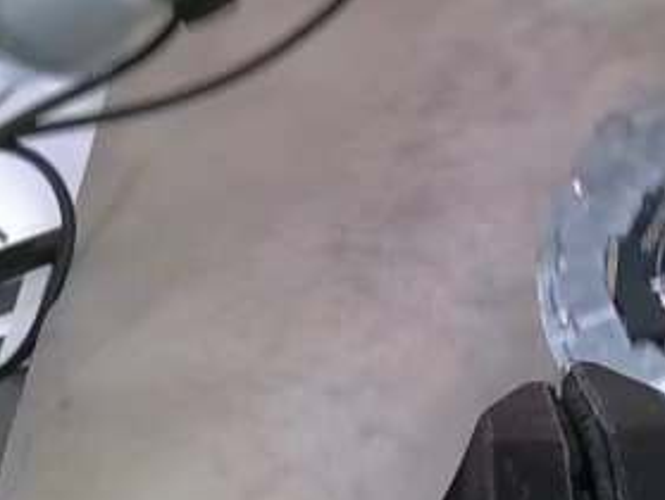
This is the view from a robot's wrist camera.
1. What is the range offset of the point at column 451, row 63 behind the point at column 494, row 225?
1: 15.0 centimeters
2: 23.7 centimeters
3: 9.5 centimeters
4: 37.3 centimeters
3
